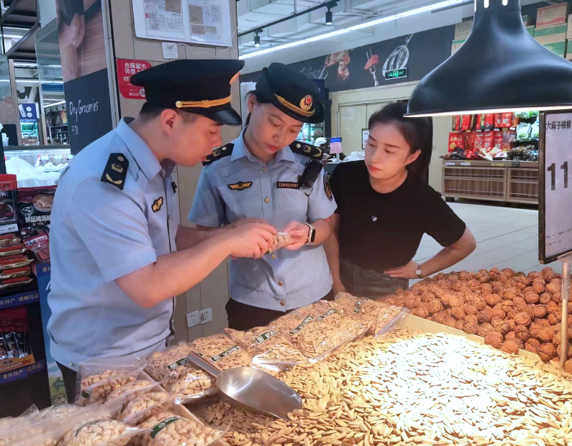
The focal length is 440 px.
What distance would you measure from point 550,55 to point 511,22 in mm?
165

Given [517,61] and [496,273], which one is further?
[496,273]

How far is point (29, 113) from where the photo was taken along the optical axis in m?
6.70

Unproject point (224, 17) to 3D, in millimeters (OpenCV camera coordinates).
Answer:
(-397, -1319, 2836)

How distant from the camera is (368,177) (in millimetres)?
2117

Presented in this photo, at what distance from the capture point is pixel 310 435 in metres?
1.01

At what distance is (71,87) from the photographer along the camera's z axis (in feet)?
10.2

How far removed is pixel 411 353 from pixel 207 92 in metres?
0.98

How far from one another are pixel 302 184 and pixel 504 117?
877 centimetres

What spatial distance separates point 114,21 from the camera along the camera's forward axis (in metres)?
2.45

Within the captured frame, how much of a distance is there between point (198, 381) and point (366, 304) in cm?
74

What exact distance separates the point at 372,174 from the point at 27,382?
7.17ft

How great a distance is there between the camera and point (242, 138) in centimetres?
186

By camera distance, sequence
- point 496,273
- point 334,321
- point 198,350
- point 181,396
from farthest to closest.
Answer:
point 496,273 > point 334,321 > point 198,350 > point 181,396

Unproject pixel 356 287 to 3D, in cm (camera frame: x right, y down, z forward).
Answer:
(34, 31, 211)

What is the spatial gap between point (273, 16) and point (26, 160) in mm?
8431

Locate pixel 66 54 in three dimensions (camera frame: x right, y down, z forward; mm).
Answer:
(-1552, -1190, 3129)

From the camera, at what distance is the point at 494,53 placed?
1277 mm

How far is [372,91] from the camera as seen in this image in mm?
12109

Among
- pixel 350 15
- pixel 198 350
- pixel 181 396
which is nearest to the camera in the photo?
pixel 181 396

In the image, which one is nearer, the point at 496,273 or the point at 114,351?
the point at 114,351

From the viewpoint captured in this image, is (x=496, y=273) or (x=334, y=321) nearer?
(x=334, y=321)

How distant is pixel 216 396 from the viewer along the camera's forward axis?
1.13 metres
